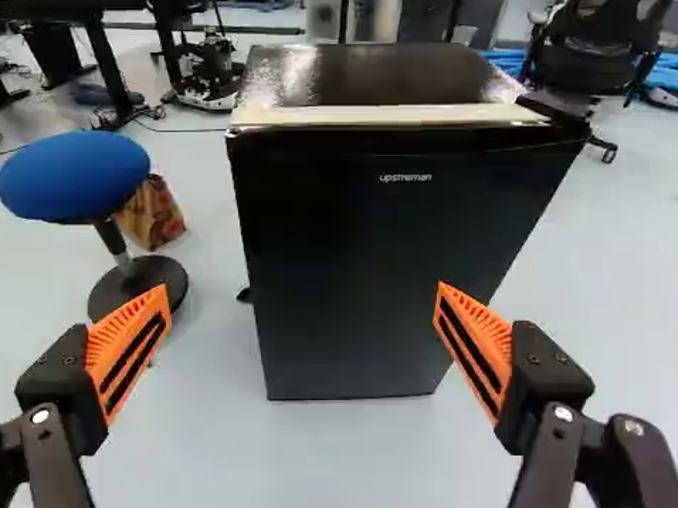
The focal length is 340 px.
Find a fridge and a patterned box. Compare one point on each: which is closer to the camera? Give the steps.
Fridge: pixel (378, 257), depth ≈ 54.7 cm
Patterned box: pixel (151, 217), depth ≈ 124.1 cm
Comparison: 54.7 < 124.1
Answer: fridge
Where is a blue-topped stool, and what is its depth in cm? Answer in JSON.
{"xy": [77, 176], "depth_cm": 69.7}
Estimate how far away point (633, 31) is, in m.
1.442
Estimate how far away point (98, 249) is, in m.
1.333
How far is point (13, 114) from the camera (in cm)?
235.5
